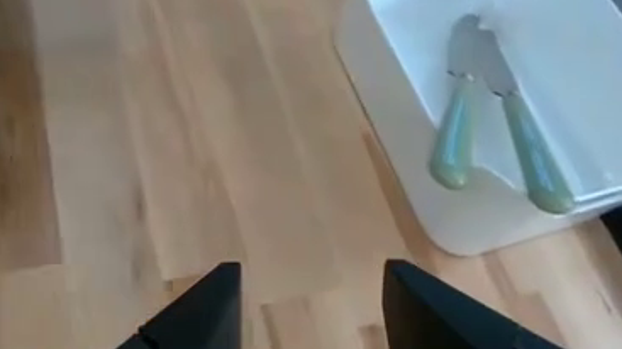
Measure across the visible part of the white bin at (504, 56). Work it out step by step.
True size: about 15.5 cm
Edges: (371, 121), (612, 5)
Apparent size = sqrt((612 - 371)^2 + (121 - 5)^2) = 267 px
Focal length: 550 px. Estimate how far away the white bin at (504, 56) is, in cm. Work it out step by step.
Distance from the camera = focal length * true size / apparent size = 550 * 15.5 / 267 = 31.9 cm
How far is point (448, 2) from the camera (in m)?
0.386
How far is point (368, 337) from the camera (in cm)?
27.8
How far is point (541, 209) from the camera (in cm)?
22.8
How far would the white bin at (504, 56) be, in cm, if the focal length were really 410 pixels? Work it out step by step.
Distance from the camera = focal length * true size / apparent size = 410 * 15.5 / 267 = 23.8 cm
